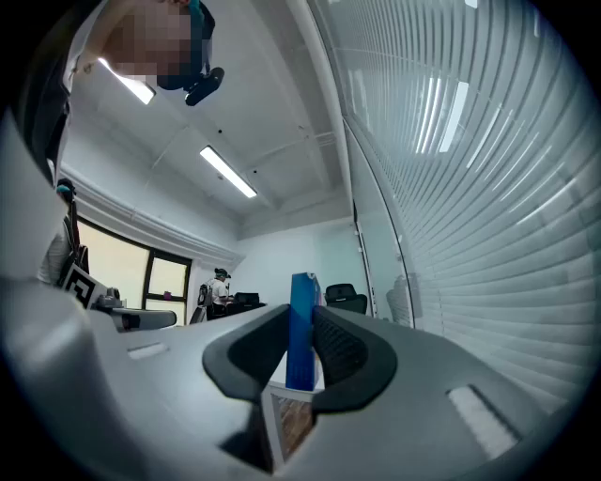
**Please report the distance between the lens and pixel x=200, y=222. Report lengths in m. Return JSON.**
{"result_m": 2.81}

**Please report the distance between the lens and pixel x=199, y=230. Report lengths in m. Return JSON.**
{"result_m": 2.76}

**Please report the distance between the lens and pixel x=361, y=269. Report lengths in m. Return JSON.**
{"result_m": 2.36}

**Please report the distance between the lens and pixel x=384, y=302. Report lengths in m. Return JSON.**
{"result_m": 1.00}

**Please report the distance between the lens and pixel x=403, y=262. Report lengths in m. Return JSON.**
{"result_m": 0.49}

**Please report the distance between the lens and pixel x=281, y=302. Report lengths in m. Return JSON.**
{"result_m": 2.73}

